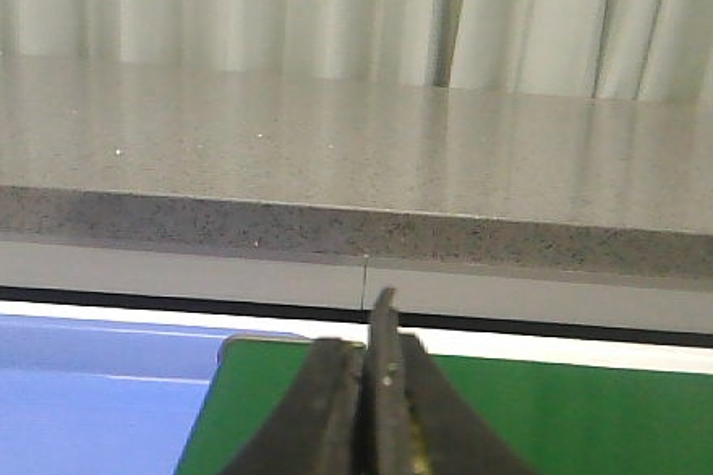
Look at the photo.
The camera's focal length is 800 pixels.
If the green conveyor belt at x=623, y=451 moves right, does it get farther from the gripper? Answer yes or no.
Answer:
yes
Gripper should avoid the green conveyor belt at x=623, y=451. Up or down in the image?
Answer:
up
